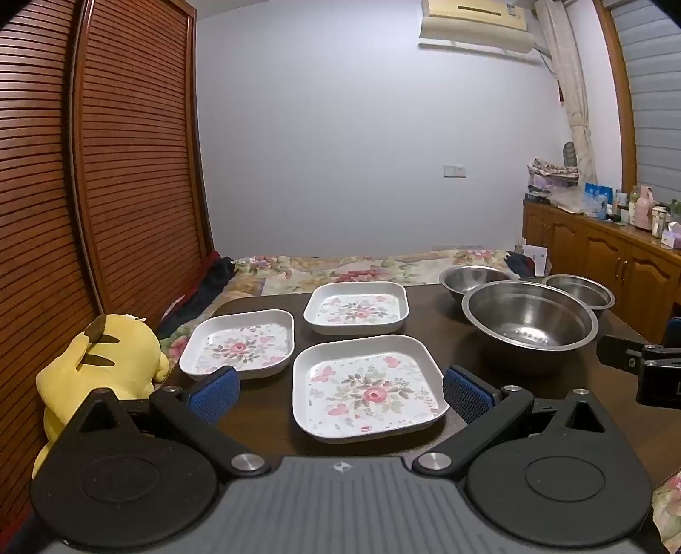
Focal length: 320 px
Input: Distance from camera: which is greater, the yellow plush toy seen at (109, 360) or point (566, 392)? Reply in plain English.
Output: the yellow plush toy seen at (109, 360)
Input: Is point (354, 279) less than 0.93 m away from where the picture was taken?
Output: no
Input: Is point (296, 286) at less than 3.1 m from the camera?
Output: yes
Input: So how much further back is point (486, 118) than point (285, 445), then? Reply in plain English.
Output: By about 1.58 m.
Input: Can you tell if point (345, 191) is more than 3 m away from the camera?
Output: no
